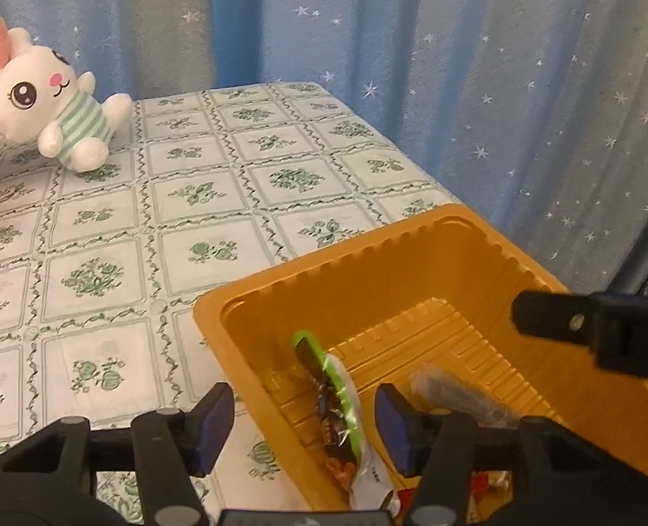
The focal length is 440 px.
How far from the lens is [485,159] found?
79.9cm

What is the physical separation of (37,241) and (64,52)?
1.403 ft

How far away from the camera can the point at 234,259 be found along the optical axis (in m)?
0.33

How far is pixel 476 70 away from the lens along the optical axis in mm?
697

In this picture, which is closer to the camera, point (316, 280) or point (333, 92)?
point (316, 280)

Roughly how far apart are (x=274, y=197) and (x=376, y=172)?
0.379 feet

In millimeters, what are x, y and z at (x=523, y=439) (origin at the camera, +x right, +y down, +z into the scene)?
(43, 37, 81)

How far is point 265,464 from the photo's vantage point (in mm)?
220

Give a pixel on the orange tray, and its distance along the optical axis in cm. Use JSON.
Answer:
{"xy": [436, 261], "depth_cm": 31.2}

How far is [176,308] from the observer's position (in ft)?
0.96

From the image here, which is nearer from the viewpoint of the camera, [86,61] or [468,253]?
[468,253]

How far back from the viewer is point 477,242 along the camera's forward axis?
0.30 metres

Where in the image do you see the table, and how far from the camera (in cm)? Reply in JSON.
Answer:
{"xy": [96, 279], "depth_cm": 30.3}

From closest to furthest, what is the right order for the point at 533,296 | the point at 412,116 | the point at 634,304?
1. the point at 634,304
2. the point at 533,296
3. the point at 412,116

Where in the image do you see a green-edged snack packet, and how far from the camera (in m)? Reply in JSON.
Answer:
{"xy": [339, 420], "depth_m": 0.216}

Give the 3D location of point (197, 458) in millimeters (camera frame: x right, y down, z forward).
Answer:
(-27, 43, 86)

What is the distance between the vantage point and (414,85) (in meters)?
0.73

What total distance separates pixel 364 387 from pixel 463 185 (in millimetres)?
684

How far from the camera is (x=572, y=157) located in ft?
3.02

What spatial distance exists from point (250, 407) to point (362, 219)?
238 millimetres
